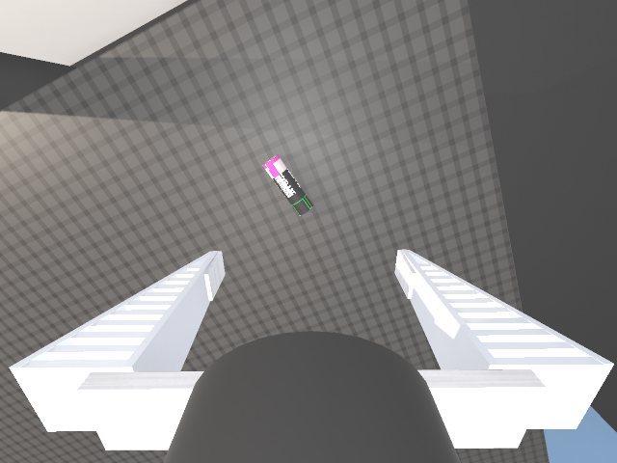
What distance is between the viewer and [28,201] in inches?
13.27

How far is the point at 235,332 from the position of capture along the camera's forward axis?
1.368 ft

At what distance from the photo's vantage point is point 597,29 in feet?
3.190

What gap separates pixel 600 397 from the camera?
166.4 centimetres

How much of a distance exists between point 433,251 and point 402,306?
9.1 cm

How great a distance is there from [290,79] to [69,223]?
311mm

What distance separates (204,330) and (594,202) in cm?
158.3

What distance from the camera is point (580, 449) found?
4.033 feet

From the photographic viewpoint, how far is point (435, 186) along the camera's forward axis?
342mm

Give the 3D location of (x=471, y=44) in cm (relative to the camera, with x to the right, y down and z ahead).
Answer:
(16.3, -18.6, 28.7)

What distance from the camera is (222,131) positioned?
313mm

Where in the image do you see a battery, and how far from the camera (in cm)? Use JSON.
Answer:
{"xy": [287, 184], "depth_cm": 31.6}

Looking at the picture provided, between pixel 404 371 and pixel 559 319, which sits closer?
pixel 404 371

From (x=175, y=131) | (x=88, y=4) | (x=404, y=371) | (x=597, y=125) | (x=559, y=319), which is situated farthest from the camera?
(x=559, y=319)

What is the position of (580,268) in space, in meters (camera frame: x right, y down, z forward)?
(1.254, 0.171, 1.329)

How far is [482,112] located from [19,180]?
0.521m

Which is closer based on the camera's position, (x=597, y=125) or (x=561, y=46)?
(x=561, y=46)

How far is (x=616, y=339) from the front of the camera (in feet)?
4.911
